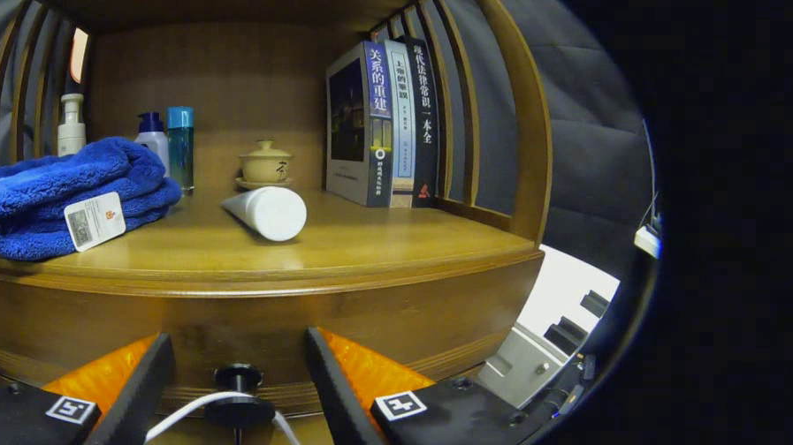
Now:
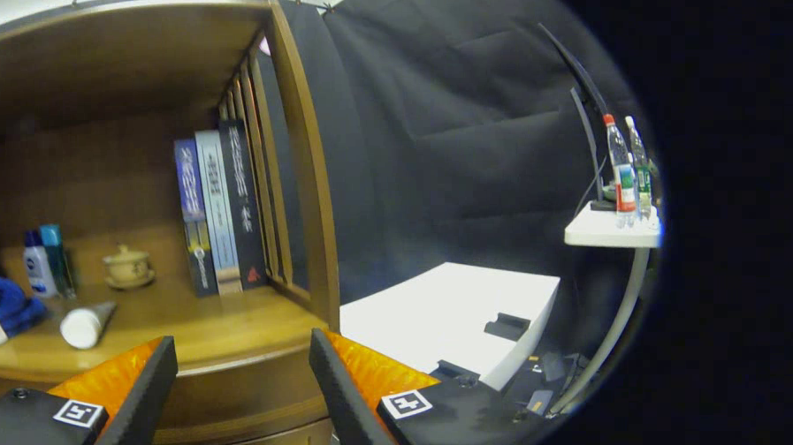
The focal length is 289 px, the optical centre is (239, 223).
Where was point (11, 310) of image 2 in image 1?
[142, 187]
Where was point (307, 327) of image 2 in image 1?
[513, 241]
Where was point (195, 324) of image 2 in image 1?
[399, 227]
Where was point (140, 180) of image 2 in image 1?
[285, 84]
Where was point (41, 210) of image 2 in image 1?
[158, 101]
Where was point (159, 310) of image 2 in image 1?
[333, 213]
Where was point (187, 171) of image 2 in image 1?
[377, 70]
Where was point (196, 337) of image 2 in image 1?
[418, 238]
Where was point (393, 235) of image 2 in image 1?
hidden
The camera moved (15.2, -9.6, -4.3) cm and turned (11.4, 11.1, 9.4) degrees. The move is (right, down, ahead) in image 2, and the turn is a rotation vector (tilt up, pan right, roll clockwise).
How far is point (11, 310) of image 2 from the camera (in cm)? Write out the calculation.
Same point in image 1: (142, 187)
Lens distortion: too large to triangulate
Depth by eye: about 25.5 cm
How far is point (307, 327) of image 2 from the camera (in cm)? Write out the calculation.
Same point in image 1: (513, 241)
Lens distortion: too large to triangulate
Depth by eye: about 25.9 cm
